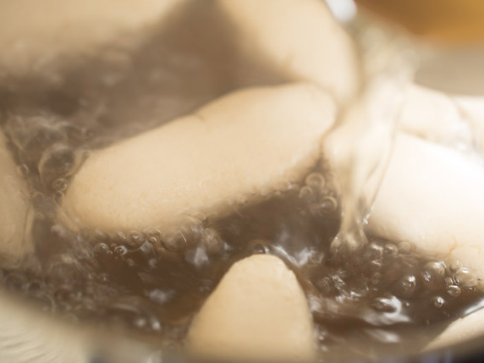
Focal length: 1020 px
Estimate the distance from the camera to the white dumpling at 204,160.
11.1 inches

